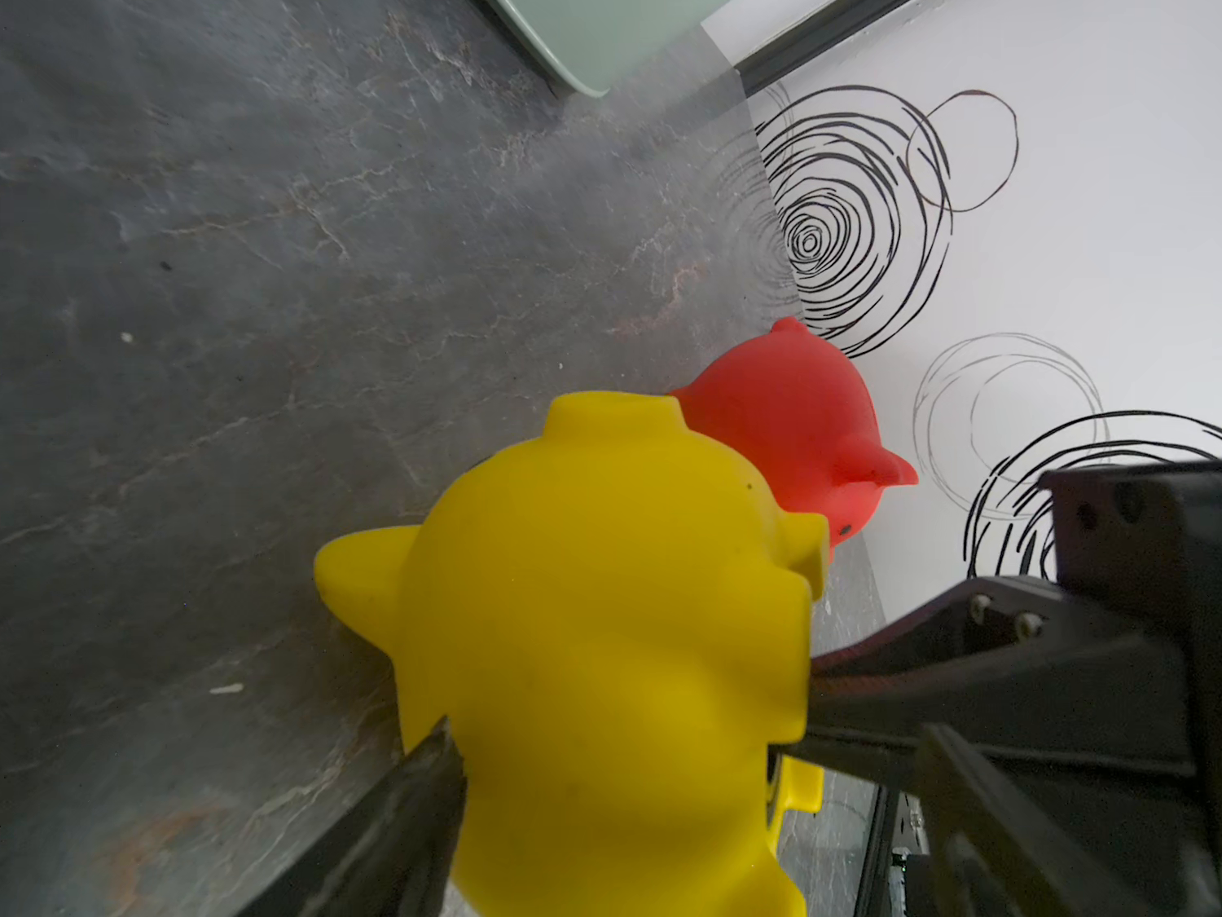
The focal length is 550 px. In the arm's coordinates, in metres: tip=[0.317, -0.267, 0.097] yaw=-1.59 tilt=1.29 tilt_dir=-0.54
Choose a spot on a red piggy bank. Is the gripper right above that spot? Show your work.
Red piggy bank: at (781, 398)
Going straight down, the gripper lands at: (687, 743)
Error right in the image ~ 0.121 m
Error up in the image ~ 0.140 m
Image right, in the arm's axes = (cos(yaw), sin(yaw)) = (cos(-1.59), sin(-1.59)) = (-0.019, -1.000)
Image up, in the arm's axes = (-sin(yaw), cos(yaw)) = (1.000, -0.019)
Move = error right * image right + error up * image up = 0.121 * (-0.019, -1.000) + 0.140 * (1.000, -0.019) = (0.138, -0.124) m
Target = tip + move = (0.317, -0.267) + (0.138, -0.124) = (0.455, -0.391) m
Length of the move = sqrt(0.138**2 + (-0.124)**2) = 0.186 m
Lined up (within 0.02 m)? 0.186 >= 0.02, so no
